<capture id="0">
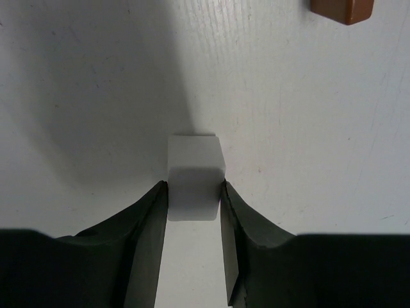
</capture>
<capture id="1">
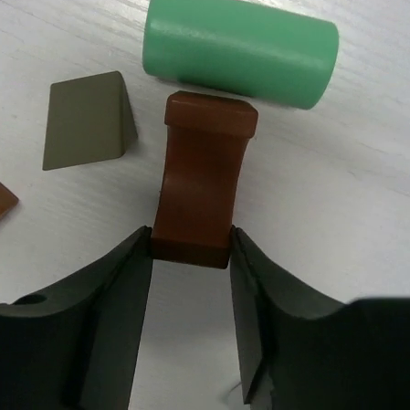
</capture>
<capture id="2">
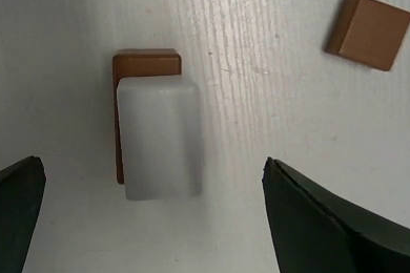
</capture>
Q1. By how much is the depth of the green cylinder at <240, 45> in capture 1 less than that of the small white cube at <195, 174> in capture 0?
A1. 0.021m

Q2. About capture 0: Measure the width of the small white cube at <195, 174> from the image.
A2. 0.030m

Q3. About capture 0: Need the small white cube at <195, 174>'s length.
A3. 0.051m

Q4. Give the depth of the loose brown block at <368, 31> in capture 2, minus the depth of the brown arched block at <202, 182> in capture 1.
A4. 0.061m

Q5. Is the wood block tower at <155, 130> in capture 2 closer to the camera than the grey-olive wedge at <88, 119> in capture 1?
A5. Nope

